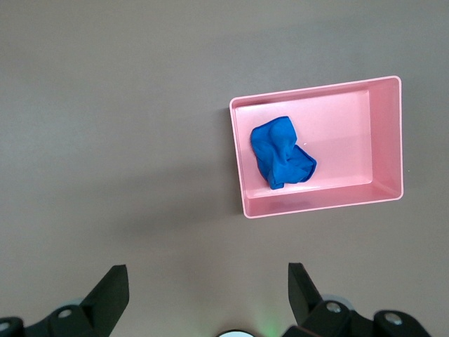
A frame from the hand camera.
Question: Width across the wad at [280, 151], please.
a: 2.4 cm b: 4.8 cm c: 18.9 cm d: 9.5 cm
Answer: d

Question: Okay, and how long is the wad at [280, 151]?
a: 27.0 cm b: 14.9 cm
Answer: b

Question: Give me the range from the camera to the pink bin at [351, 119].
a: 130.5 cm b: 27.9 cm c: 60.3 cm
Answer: c

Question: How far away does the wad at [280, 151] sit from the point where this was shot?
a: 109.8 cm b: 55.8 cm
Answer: b

